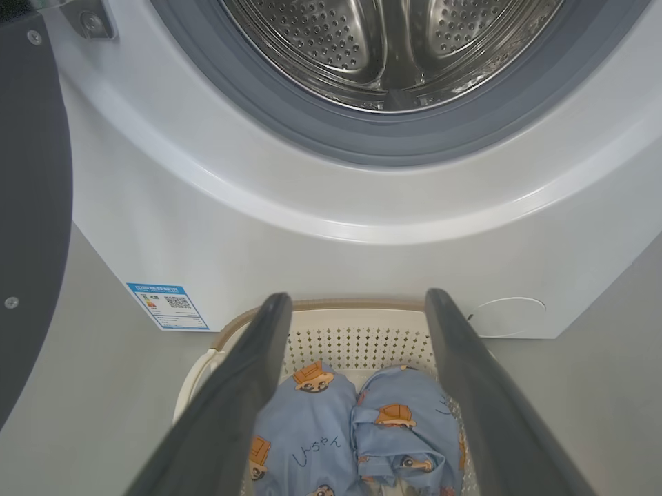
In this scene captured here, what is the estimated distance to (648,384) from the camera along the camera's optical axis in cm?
43.1

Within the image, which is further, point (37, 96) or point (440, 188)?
point (440, 188)

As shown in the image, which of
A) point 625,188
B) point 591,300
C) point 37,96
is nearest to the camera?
point 37,96

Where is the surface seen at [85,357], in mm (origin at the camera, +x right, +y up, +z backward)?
(-342, -154, -502)

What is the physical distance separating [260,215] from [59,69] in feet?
0.567

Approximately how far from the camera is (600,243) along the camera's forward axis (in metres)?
0.322

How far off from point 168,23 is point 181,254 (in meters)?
0.216

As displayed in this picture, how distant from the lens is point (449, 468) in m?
0.325

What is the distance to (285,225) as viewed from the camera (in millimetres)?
330

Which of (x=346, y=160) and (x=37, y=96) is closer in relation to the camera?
(x=37, y=96)

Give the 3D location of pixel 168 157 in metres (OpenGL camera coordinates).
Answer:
(-0.131, 0.074, -0.285)

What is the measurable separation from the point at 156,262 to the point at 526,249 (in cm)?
38.9

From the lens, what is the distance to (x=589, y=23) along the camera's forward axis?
203mm

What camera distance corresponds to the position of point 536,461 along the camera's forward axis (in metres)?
0.053

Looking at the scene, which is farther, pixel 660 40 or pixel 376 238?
pixel 376 238

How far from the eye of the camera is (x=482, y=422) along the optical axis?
0.065m

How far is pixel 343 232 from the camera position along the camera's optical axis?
1.109ft

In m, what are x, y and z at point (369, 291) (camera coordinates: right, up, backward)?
(0.045, -0.051, -0.401)

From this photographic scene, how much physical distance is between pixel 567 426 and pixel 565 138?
1.216 ft

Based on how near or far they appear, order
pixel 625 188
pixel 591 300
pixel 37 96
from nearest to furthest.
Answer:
pixel 37 96 → pixel 625 188 → pixel 591 300

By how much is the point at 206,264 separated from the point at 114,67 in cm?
19.7

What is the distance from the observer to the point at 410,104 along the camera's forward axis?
30.5 cm

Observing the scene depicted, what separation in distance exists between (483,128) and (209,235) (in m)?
0.267
